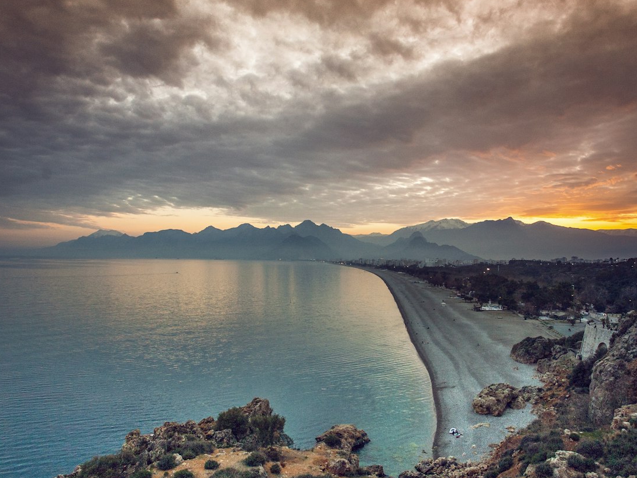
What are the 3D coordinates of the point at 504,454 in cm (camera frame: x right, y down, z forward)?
(994, 1151, 1926)

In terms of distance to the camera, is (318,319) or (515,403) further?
(318,319)

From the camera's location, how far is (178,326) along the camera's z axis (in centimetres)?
6953

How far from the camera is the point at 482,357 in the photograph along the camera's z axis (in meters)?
45.1

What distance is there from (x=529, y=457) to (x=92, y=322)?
74714mm

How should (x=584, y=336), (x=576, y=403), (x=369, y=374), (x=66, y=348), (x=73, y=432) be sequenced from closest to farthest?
(x=576, y=403), (x=73, y=432), (x=584, y=336), (x=369, y=374), (x=66, y=348)

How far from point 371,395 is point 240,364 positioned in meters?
17.4

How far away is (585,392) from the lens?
85.5 ft

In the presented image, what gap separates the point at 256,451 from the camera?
20.7 meters

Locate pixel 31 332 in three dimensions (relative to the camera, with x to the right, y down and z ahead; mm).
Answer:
(-43768, 14655, 62957)

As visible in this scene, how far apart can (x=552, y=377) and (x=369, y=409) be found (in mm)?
17854

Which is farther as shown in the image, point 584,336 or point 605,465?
point 584,336

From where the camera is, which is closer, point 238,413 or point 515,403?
point 238,413

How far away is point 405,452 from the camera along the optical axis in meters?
25.4

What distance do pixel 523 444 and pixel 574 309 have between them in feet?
221

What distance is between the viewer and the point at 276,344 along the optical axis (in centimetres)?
5631

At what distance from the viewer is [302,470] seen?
19.7 m

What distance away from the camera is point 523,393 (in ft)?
102

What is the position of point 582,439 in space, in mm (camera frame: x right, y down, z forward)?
(11935, 9049, 16038)

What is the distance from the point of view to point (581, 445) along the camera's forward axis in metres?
14.9

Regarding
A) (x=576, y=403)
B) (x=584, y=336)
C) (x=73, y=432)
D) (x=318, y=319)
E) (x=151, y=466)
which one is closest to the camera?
(x=151, y=466)

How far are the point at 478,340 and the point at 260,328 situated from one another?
1442 inches

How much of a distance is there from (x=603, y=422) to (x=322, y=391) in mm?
23578
